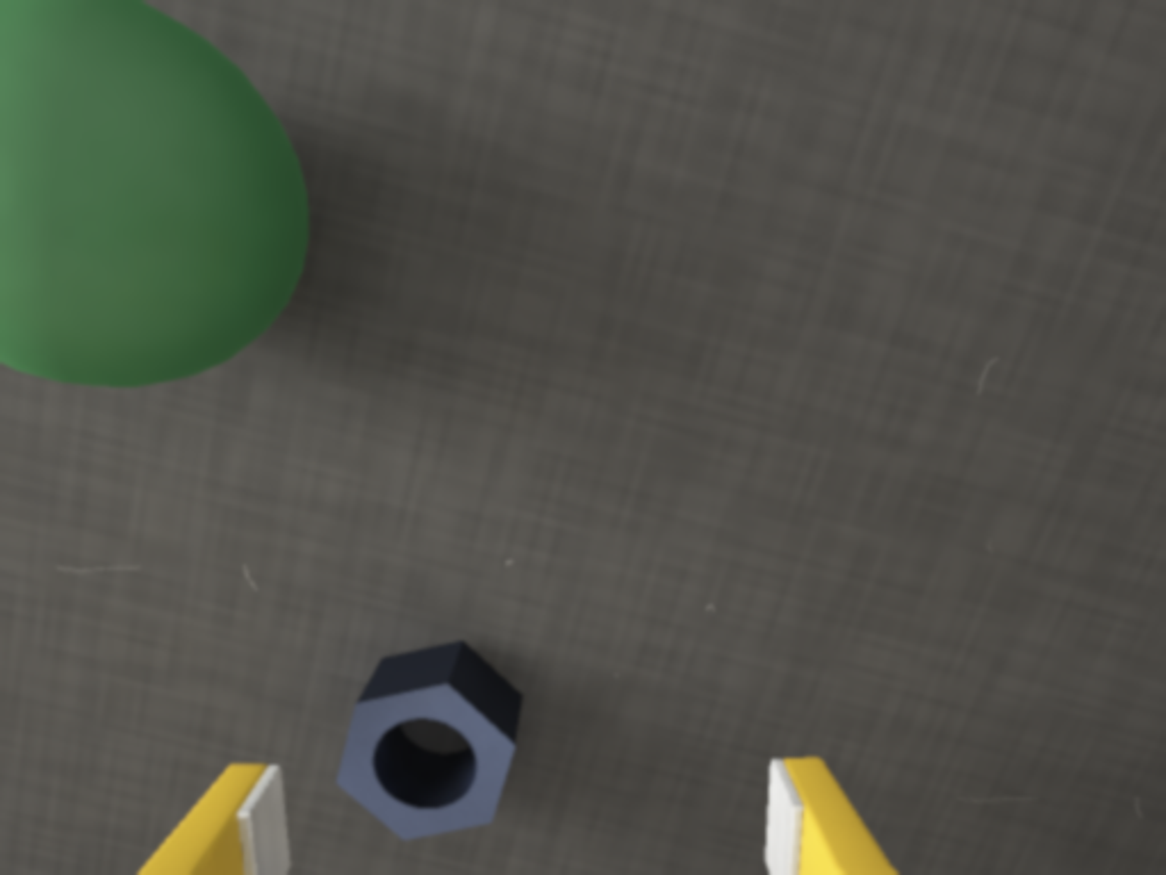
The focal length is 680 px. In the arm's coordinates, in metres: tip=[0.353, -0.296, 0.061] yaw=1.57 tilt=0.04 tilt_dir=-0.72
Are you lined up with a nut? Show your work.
Nut: pixel (415, 771)
Spot straight below the gripper: (542, 697)
Offset right in the image ≈ -0.032 m
Offset up in the image ≈ -0.015 m
Image right, in the arm's axes = (cos(yaw), sin(yaw)) = (cos(1.57), sin(1.57)) = (0.001, 1.000)
Image up, in the arm's axes = (-sin(yaw), cos(yaw)) = (-1.000, 0.001)
Move = offset right × image right + offset up × image up = -0.032 × (0.001, 1.000) + (-0.015) × (-1.000, 0.001) = (0.015, -0.032) m
Target = tip + move = (0.353, -0.296) + (0.015, -0.032) = (0.368, -0.328) m
Length of the move = √(0.015² + (-0.032)²) = 0.035 m
Lined up (within 0.02 m)? 0.035 ≥ 0.02, so no
